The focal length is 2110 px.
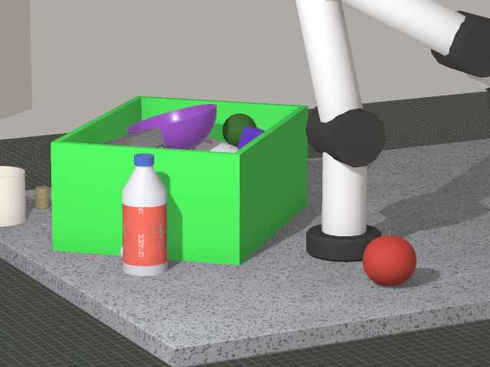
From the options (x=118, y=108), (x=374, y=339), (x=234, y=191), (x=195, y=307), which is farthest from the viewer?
(x=374, y=339)

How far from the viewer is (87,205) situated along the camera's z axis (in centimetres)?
321.7

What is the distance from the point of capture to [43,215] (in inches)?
136.38

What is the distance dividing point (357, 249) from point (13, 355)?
7.625 ft

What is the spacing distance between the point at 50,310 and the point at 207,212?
104.25 inches

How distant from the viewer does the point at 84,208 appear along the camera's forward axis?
322.0 centimetres

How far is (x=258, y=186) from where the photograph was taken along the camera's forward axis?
3.240m

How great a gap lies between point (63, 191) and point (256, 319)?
475mm

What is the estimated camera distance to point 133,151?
10.421ft

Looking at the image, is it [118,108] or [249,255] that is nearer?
[249,255]

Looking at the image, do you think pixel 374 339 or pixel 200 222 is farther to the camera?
pixel 374 339

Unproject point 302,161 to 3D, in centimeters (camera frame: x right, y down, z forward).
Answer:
(9.4, -3.6, 348.9)

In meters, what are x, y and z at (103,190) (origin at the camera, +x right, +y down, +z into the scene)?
(-0.215, 0.011, 3.204)

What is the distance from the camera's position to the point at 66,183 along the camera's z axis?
3219 millimetres

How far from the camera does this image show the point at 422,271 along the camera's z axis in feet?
10.297

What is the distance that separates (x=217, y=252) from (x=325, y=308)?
28.3cm

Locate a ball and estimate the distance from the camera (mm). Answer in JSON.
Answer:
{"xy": [236, 128], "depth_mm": 3431}

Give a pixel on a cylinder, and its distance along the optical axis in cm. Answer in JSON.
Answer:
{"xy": [42, 197], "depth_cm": 350.3}

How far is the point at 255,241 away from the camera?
3245 mm
